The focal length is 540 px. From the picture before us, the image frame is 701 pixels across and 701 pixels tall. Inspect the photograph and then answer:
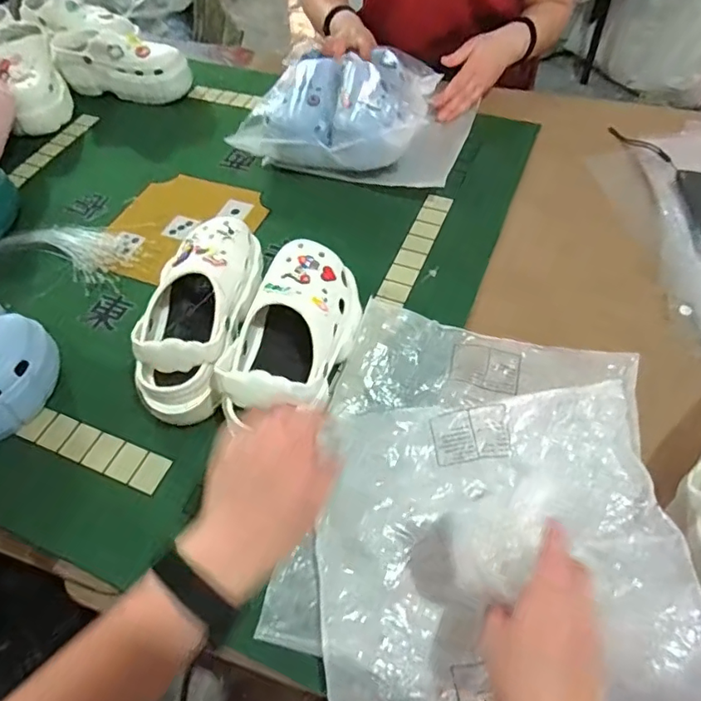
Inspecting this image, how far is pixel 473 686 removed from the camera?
0.428 metres

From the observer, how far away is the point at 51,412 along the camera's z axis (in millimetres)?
596

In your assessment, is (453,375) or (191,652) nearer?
(191,652)

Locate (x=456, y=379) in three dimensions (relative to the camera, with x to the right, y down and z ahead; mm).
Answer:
(118, 33, 599)

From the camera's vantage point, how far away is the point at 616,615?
42.3 centimetres

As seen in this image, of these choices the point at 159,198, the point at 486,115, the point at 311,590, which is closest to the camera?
the point at 311,590

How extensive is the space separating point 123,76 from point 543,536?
955 millimetres

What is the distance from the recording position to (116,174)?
852 millimetres

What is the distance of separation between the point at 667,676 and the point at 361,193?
2.092 ft

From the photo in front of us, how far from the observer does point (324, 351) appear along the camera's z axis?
21.58 inches

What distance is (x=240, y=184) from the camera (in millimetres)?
806

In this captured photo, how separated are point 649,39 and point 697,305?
1.531 meters

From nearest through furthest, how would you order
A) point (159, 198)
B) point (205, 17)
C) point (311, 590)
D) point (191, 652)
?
point (191, 652) < point (311, 590) < point (159, 198) < point (205, 17)

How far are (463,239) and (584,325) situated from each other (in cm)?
20.0

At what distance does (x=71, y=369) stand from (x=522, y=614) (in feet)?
1.753

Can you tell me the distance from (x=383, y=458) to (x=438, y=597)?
13.8cm

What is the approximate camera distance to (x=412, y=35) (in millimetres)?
965

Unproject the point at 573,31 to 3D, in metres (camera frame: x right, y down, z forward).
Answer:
(0.846, -1.209, 2.042)

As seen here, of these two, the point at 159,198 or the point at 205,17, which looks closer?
the point at 159,198

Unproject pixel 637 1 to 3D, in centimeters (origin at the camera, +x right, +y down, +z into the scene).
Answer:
(92.3, -112.3, 173.0)

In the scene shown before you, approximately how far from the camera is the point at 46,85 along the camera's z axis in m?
0.891

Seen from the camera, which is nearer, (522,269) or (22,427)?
(22,427)

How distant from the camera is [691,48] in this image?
1.687 meters
